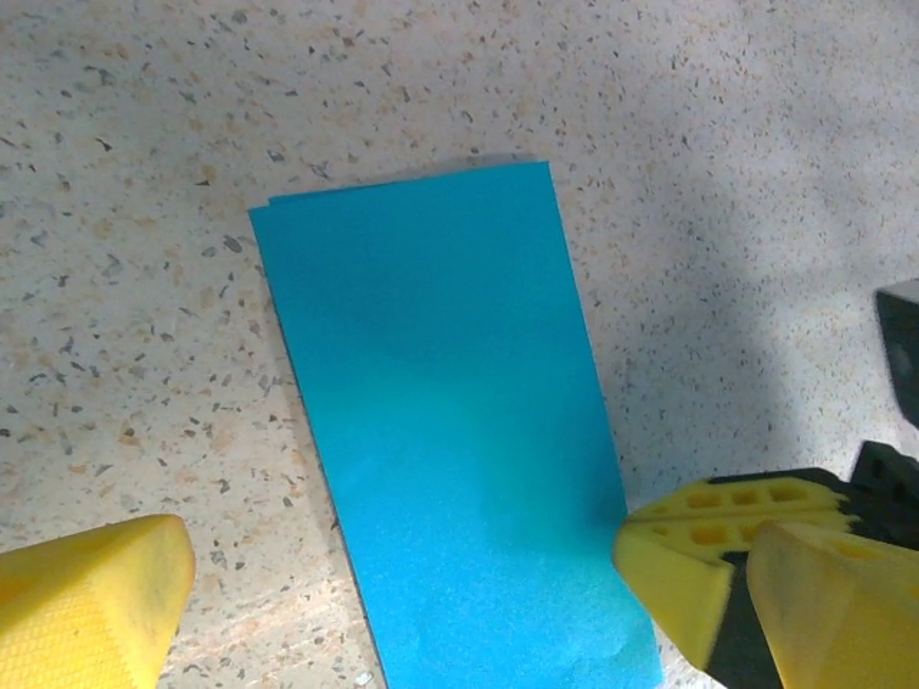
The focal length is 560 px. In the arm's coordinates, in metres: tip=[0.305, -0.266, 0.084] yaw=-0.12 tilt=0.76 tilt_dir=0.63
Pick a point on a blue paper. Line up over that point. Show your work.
Blue paper: pixel (425, 293)
Where the gripper would land: (319, 471)
Offset right in the picture ~ 0.032 m
Offset up in the picture ~ 0.051 m
Picture right, in the arm's axes = (cos(yaw), sin(yaw)) = (cos(-0.12), sin(-0.12)) = (0.993, -0.120)
Picture up, in the arm's axes = (-sin(yaw), cos(yaw)) = (0.120, 0.993)
Move = offset right * picture right + offset up * picture up = 0.032 * (0.993, -0.120) + 0.051 * (0.120, 0.993) = (0.038, 0.047) m
New position = tip + move = (0.305, -0.266) + (0.038, 0.047) = (0.343, -0.219) m
Length of the move = sqrt(0.038**2 + 0.047**2) = 0.060 m
Lined up to begin with (within 0.02 m)? 0.060 >= 0.02, so no
